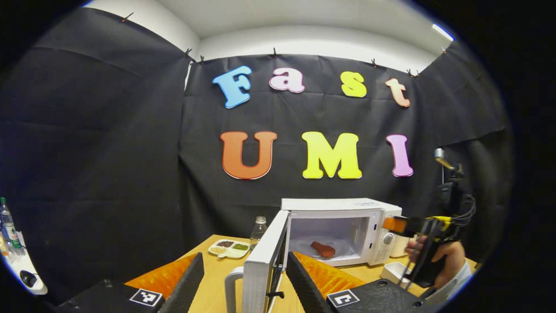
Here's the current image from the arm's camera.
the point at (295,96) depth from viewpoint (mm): 1057
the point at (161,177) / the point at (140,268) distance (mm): 542
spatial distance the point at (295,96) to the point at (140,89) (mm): 883
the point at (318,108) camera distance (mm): 1047
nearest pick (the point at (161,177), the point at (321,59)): point at (161,177)
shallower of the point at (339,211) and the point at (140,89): point at (339,211)
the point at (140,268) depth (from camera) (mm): 483
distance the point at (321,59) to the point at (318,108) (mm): 501
